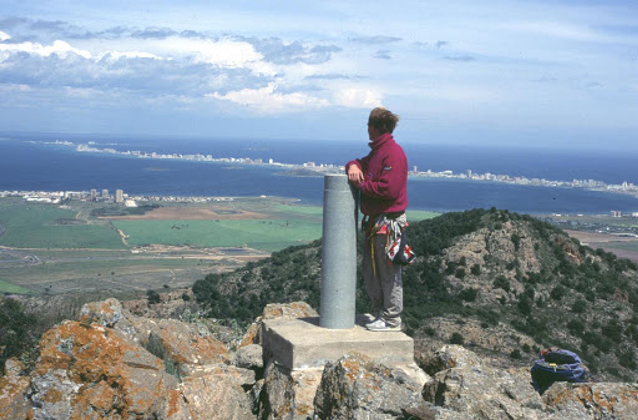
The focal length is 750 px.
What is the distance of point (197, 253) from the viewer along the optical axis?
7194cm

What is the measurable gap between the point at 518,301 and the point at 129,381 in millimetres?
19919

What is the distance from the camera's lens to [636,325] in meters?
25.2

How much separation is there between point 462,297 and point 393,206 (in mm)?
18086

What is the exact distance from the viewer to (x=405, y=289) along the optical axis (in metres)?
27.8

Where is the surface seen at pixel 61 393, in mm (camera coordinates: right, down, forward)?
(-2706, 1928, 7922)

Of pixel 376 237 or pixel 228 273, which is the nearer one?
pixel 376 237

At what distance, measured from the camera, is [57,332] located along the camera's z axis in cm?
827

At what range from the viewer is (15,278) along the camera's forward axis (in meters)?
56.4

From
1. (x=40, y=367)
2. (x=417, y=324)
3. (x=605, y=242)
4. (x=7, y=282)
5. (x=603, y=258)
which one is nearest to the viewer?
(x=40, y=367)

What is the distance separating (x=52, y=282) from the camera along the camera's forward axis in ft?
179

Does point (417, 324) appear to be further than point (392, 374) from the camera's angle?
Yes

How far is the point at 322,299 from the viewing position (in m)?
9.03

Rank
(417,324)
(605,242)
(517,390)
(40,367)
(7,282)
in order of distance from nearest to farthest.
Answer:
(517,390) < (40,367) < (417,324) < (7,282) < (605,242)

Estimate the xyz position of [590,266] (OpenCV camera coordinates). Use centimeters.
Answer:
(1063, 223, 2948)

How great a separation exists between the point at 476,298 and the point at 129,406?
19.7m

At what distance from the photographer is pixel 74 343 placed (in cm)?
819

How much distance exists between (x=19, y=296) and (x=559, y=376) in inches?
1418

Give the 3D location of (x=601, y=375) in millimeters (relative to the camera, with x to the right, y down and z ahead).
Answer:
(7529, 4404, 20094)

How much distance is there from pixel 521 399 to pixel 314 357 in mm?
2532

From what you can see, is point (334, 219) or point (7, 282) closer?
point (334, 219)

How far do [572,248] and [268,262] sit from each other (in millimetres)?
14017

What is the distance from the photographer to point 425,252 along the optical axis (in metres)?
29.5
